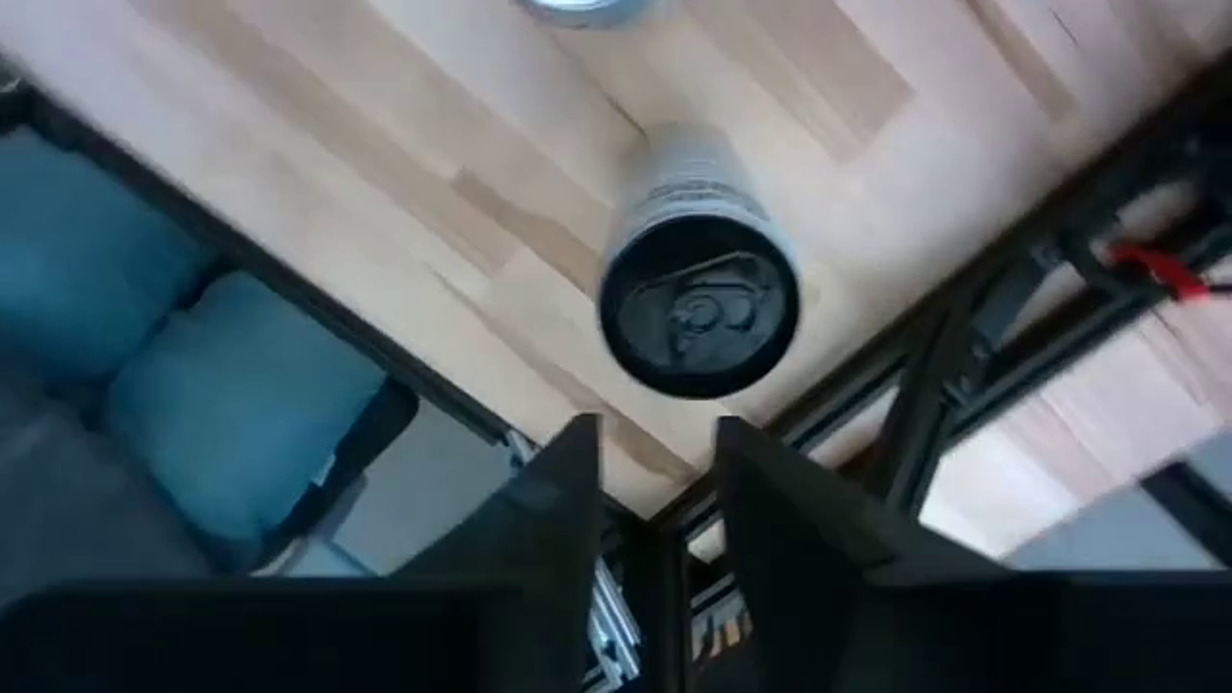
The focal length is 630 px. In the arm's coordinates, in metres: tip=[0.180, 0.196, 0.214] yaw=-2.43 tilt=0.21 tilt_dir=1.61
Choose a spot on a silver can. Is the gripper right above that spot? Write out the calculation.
Silver can: at (690, 289)
Spot straight below the gripper: (687, 274)
Offset right in the picture ≈ 0.002 m
Offset up in the picture ≈ -0.004 m
Picture right, in the arm's axes = (cos(yaw), sin(yaw)) = (cos(-2.43), sin(-2.43)) = (-0.757, -0.653)
Picture up, in the arm's axes = (-sin(yaw), cos(yaw)) = (0.653, -0.757)
Move = offset right · picture right + offset up · picture up = 0.002 · (-0.757, -0.653) + (-0.004) · (0.653, -0.757) = (-0.004, 0.002) m
Target = tip + move = (0.180, 0.196) + (-0.004, 0.002) = (0.176, 0.198) m
Distance to move = √((-0.004)² + 0.002²) = 0.004 m
Lined up (within 0.02 m)? 0.004 < 0.02, so yes
